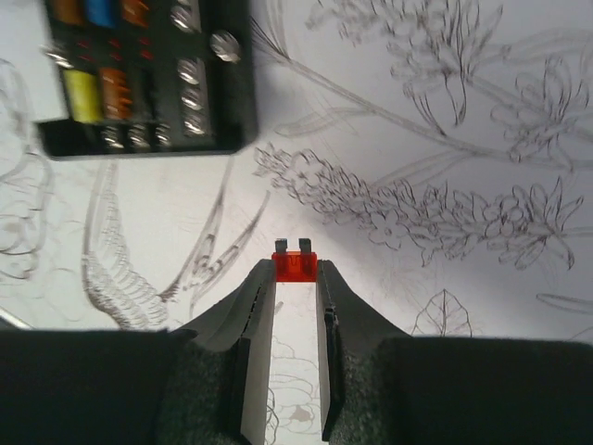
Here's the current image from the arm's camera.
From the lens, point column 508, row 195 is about 17.7 cm away.
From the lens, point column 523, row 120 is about 16.6 cm away.
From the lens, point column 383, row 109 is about 16.9 cm away.
